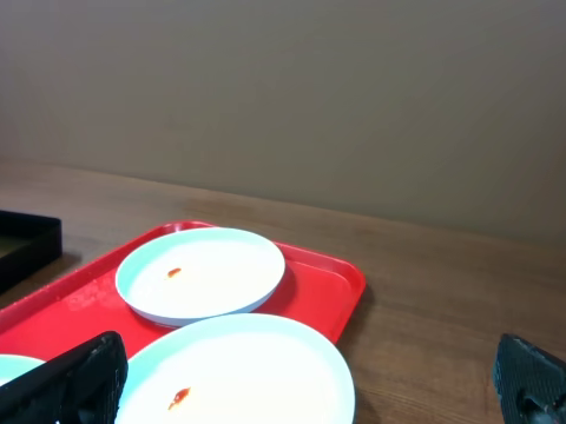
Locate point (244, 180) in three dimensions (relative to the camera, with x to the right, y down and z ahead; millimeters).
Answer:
(-67, -56, 693)

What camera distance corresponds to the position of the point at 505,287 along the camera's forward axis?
44.1 cm

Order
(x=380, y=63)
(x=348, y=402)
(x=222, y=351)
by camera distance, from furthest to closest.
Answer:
(x=380, y=63) > (x=222, y=351) > (x=348, y=402)

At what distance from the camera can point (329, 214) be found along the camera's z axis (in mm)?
623

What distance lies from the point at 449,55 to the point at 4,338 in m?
0.60

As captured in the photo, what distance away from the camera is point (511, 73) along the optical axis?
48.8 centimetres

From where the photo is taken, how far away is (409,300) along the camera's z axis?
0.42m

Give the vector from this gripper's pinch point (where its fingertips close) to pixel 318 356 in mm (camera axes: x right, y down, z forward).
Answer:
(23, 83, 216)

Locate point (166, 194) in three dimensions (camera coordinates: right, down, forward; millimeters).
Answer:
(-203, -30, 691)

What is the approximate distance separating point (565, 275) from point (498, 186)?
0.15 meters

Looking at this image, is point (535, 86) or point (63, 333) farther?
point (535, 86)

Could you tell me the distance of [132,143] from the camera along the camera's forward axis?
29.34 inches

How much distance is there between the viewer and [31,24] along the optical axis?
716 millimetres

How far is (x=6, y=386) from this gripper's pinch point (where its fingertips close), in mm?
60

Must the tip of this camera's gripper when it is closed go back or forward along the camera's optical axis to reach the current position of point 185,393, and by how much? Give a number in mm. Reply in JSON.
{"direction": "forward", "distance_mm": 202}

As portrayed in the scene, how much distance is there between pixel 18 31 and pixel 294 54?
1.755 ft

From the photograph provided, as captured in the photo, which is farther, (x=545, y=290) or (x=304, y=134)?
(x=304, y=134)

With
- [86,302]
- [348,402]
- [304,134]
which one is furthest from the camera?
[304,134]

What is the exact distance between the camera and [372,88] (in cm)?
55.7

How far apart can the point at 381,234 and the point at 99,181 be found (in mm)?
533

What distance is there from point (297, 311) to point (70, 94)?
2.088ft

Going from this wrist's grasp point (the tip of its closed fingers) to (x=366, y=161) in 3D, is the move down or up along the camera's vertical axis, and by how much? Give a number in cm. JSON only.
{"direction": "up", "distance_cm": 11.4}

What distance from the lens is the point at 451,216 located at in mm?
591

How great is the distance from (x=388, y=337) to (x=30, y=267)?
0.40 meters

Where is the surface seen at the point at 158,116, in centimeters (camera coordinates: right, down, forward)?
(-22.1, -17.2, 70.1)

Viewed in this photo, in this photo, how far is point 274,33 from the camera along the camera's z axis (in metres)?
0.57

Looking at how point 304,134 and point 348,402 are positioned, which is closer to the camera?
point 348,402
